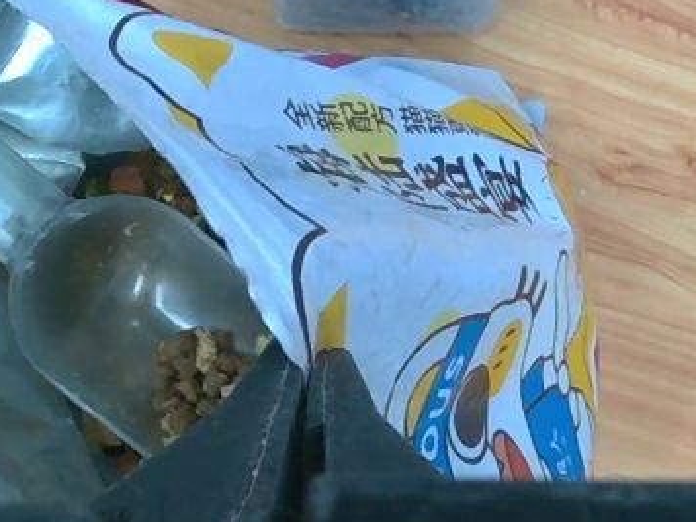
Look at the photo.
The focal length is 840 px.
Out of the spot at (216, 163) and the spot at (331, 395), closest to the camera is the spot at (331, 395).
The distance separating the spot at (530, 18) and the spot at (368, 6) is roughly 95 millimeters.
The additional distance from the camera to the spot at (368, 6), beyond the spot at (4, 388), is 164 millimeters.
